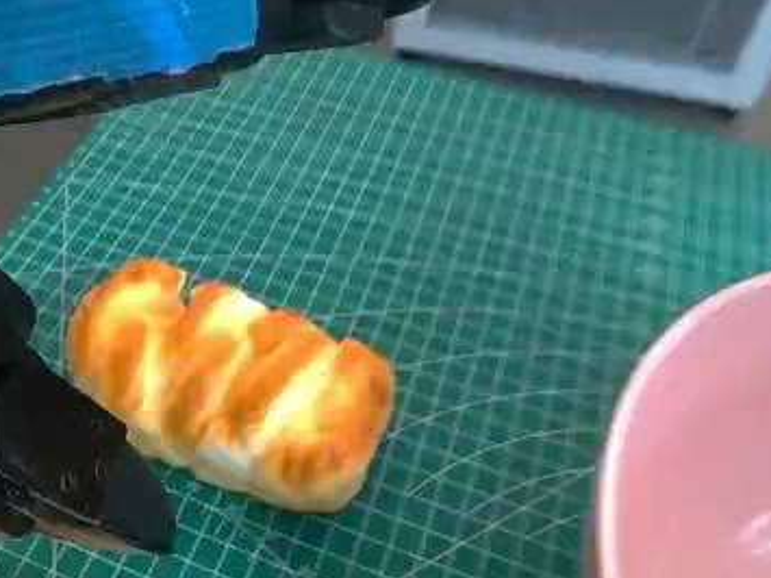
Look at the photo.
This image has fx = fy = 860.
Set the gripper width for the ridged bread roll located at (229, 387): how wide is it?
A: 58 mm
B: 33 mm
A
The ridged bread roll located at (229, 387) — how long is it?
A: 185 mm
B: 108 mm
B
